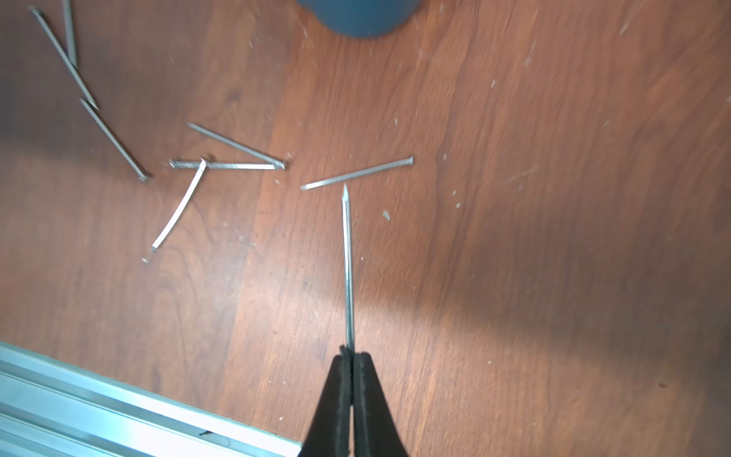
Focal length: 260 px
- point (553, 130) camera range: 0.171 m
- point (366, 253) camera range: 0.178 m
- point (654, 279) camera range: 0.171 m
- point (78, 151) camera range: 0.183 m
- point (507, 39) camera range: 0.170 m
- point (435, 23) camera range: 0.171 m
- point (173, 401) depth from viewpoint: 0.187 m
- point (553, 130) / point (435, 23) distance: 0.103 m
